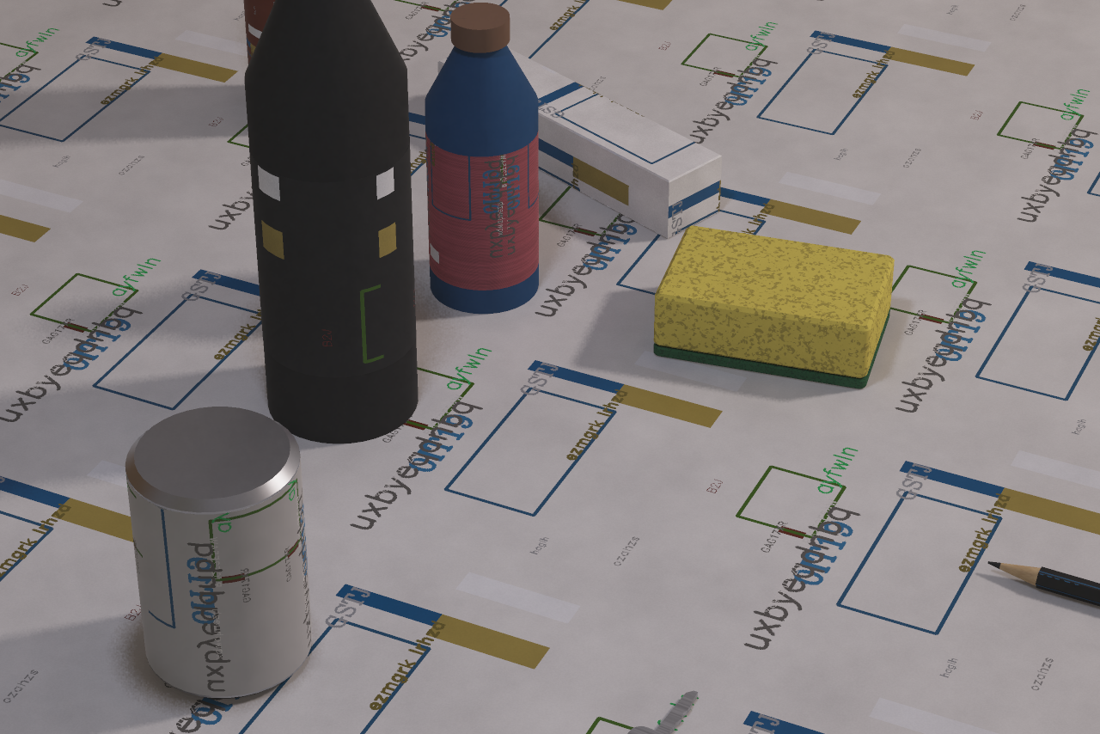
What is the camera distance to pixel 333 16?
1230 millimetres

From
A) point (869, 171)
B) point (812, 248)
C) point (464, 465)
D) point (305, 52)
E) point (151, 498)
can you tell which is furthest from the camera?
point (869, 171)

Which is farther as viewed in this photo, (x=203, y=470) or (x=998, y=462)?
(x=998, y=462)

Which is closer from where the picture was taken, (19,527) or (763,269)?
(19,527)

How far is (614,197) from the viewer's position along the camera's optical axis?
1.519m

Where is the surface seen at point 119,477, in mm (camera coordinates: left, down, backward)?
(209, 54, -1321)

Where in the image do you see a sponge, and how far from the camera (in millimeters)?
(773, 306), 1376 millimeters

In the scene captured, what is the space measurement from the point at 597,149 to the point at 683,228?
65mm

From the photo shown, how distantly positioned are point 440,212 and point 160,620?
0.328 m

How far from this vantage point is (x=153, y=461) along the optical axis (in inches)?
45.19

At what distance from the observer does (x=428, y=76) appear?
1.653 m

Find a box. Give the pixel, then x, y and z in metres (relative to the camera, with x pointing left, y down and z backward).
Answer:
(621, 155), at (-0.040, -0.117, -1.502)

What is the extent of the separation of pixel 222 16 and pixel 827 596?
66.3cm

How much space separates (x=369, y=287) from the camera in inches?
51.07

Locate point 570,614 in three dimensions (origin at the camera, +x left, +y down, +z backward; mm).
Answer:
(-9, 113, -1236)

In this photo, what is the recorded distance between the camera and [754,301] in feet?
4.529

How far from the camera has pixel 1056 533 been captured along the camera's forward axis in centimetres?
128.6

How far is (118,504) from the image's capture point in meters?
1.303

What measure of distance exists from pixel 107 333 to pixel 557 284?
0.240 metres
